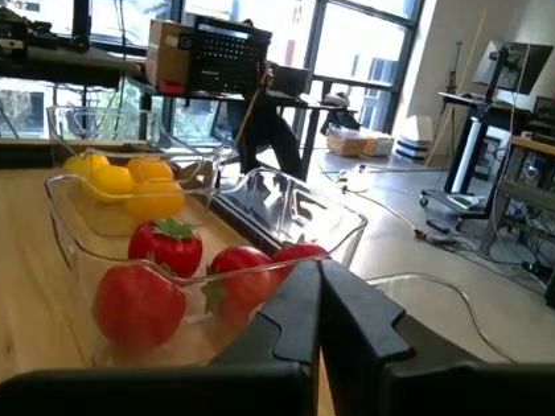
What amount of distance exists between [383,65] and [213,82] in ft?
11.716

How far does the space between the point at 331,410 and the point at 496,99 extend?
4.391 metres

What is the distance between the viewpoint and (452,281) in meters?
2.645

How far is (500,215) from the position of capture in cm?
319.9

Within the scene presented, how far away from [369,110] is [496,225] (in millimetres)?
2870

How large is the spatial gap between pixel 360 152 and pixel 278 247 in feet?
16.721

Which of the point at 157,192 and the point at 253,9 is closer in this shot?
the point at 157,192

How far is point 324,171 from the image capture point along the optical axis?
4.597 metres

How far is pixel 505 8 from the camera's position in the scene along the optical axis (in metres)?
5.545

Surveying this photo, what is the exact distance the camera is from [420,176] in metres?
5.128

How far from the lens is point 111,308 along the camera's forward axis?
291 millimetres

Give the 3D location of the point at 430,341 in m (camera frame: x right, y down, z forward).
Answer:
(0.023, 0.020, 0.065)

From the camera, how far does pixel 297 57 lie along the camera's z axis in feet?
15.659

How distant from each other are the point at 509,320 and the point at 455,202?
1.646 metres

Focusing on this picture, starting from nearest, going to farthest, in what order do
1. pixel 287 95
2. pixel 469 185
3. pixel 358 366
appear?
pixel 358 366 < pixel 287 95 < pixel 469 185

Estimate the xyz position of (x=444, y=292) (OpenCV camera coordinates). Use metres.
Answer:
(0.977, 0.494, 2.495)

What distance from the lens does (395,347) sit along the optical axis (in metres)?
0.063

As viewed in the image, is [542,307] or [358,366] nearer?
[358,366]

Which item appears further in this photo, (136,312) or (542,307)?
(542,307)

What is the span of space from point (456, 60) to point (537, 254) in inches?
134.56

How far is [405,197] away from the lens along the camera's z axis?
4243 mm

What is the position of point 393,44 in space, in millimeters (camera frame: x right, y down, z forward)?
(1472, -2083, 5416)

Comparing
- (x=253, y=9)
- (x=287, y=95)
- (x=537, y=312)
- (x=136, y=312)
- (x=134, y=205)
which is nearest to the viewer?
(x=136, y=312)
